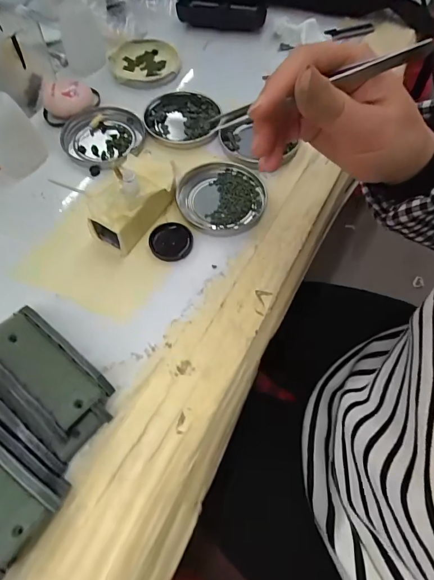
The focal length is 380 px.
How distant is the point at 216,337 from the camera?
0.921 ft

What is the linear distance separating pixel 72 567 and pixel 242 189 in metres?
0.295

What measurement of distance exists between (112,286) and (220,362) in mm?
107

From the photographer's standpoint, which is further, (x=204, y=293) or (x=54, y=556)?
(x=204, y=293)

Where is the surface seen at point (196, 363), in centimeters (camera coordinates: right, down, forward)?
(-1.5, 5.2, 27.0)

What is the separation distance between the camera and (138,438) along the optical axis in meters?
0.241

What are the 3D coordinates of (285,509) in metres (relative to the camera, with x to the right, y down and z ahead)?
(0.089, 0.284, 0.489)

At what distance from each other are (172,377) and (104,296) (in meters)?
0.088

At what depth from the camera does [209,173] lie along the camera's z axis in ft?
1.173

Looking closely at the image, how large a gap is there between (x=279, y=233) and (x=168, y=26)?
365mm

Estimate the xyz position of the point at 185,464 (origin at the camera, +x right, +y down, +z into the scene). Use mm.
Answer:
(-19, 108, 235)

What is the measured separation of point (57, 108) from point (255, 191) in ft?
0.719

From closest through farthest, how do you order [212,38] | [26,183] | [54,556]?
[54,556], [26,183], [212,38]

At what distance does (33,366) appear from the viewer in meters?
0.246

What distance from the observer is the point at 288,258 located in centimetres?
31.5

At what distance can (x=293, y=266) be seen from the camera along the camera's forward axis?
311mm

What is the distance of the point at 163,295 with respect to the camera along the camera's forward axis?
0.971ft

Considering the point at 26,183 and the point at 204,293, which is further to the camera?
the point at 26,183

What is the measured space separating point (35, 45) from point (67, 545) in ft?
1.378

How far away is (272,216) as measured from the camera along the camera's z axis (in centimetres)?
33.4

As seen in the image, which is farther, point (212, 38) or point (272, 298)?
point (212, 38)

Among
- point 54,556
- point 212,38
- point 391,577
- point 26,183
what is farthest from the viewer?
point 212,38

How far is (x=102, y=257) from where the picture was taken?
0.315 m
